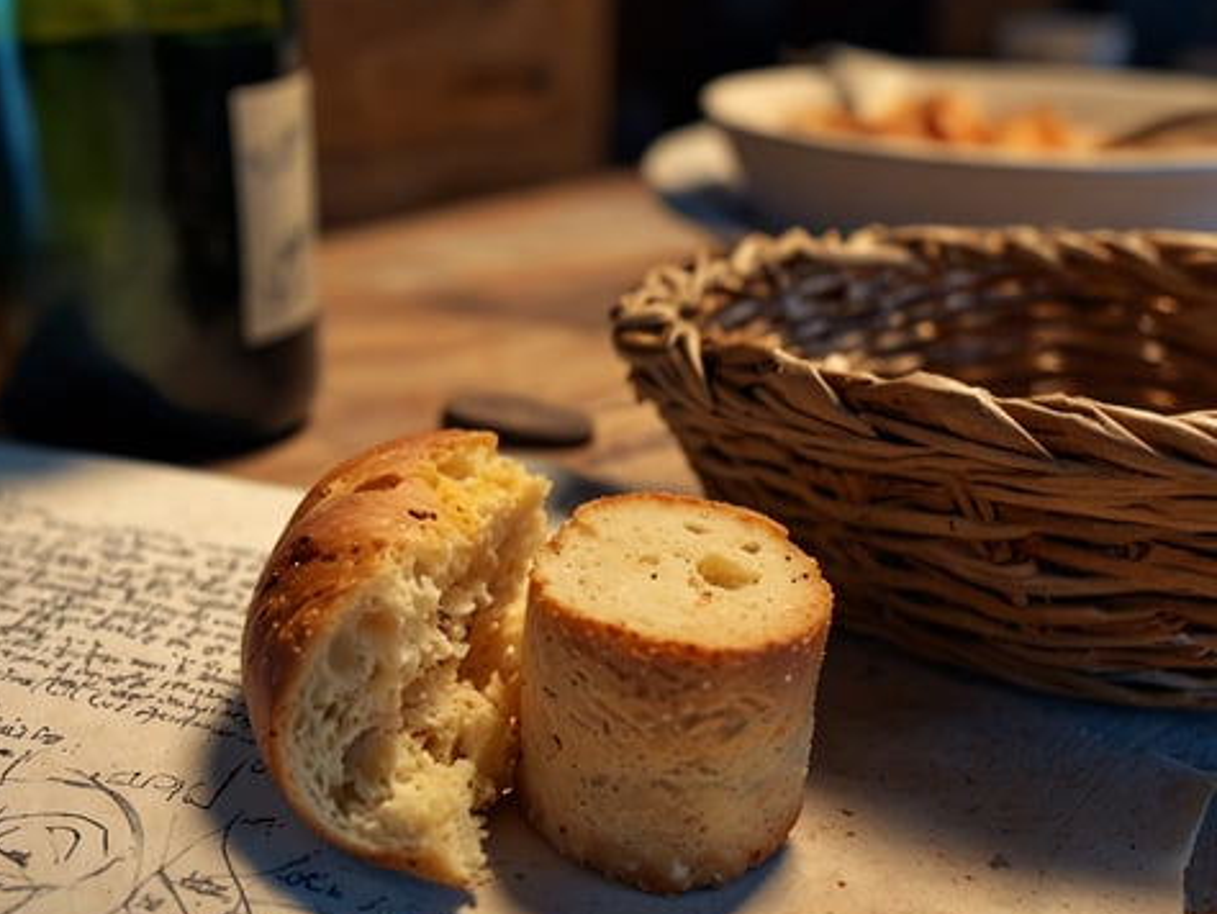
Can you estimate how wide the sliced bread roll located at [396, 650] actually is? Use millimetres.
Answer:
45 mm
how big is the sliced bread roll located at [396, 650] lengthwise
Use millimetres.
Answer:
71 mm
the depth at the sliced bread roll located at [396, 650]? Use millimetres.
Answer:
357 mm
